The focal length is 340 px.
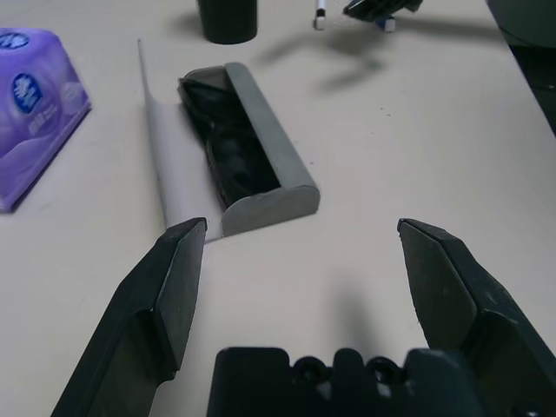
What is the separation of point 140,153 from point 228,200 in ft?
0.331

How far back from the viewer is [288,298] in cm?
16.2

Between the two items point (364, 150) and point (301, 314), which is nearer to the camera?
point (301, 314)

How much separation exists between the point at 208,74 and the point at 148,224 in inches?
5.42

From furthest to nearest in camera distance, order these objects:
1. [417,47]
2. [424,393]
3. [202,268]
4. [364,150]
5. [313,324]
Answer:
[417,47]
[364,150]
[202,268]
[313,324]
[424,393]

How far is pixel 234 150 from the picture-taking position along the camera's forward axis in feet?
0.660

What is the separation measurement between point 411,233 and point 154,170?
174 mm

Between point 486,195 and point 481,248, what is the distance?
0.138ft

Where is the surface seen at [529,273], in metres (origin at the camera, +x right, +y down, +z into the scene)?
(0.123, 0.032, 0.167)

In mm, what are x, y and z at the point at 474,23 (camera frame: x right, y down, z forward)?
(220, -208, 382)

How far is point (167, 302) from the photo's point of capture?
0.084 meters

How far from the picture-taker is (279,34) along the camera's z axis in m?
0.376

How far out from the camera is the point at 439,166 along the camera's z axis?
222 millimetres

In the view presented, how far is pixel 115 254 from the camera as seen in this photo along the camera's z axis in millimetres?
182

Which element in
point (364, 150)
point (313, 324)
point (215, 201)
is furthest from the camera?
point (364, 150)

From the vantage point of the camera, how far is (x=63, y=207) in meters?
0.207

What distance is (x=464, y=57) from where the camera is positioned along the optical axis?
0.325 meters

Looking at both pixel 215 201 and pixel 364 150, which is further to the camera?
pixel 364 150

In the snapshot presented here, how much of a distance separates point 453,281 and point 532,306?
0.101 meters

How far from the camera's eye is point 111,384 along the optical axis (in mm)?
66

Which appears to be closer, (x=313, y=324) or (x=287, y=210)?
(x=313, y=324)

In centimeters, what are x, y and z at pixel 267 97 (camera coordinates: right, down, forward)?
(-1.0, -9.2, 28.5)

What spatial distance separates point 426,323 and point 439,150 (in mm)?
165
